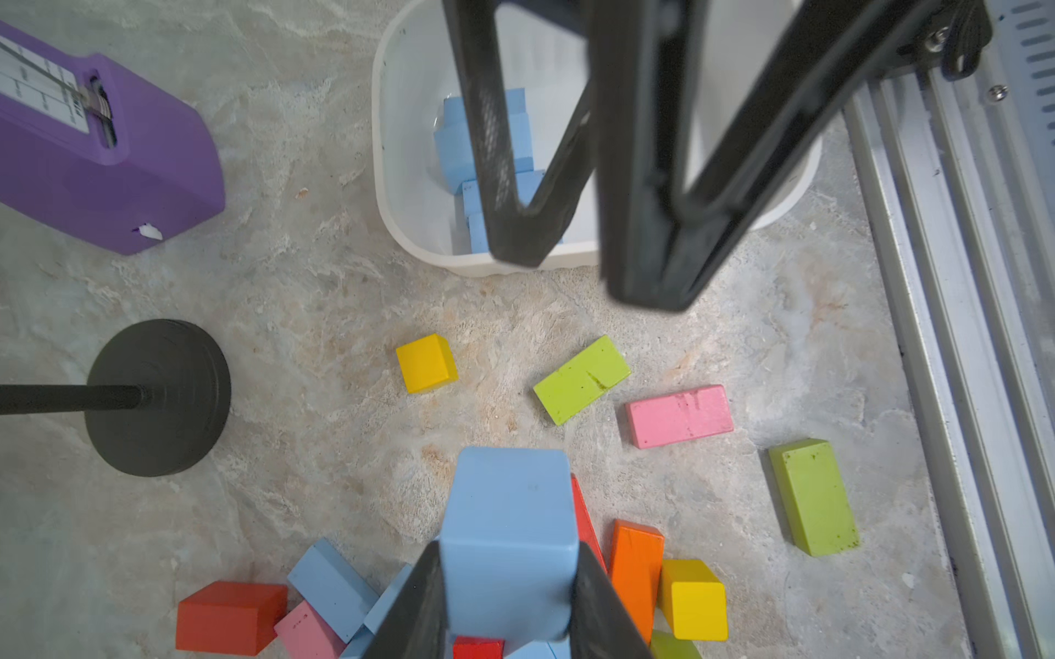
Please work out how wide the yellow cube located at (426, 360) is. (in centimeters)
3.3 cm
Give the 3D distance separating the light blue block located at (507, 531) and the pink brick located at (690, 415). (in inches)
7.5 in
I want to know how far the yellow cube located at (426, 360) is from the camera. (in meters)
0.238 m
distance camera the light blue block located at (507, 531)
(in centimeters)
8.0 cm
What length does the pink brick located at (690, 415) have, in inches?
2.4 in
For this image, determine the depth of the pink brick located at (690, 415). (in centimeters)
23.3 cm
